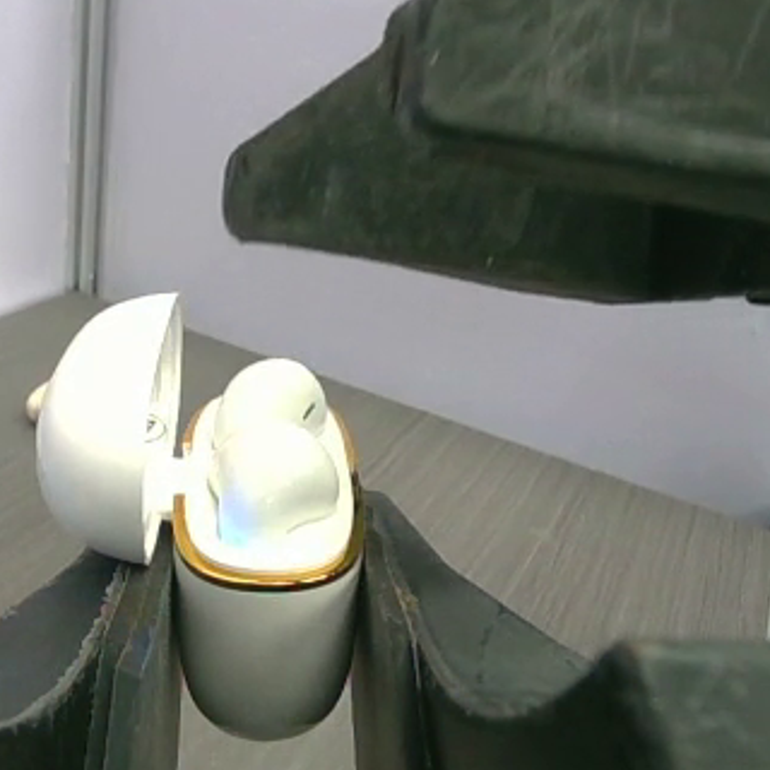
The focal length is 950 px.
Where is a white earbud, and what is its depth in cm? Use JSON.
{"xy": [273, 475], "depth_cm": 11.0}
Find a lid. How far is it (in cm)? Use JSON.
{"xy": [107, 424], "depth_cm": 10.1}
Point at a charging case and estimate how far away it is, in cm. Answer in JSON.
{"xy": [263, 607], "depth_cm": 10.5}
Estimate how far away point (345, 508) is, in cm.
11.5
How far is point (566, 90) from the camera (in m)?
0.077
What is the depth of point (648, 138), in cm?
7.9
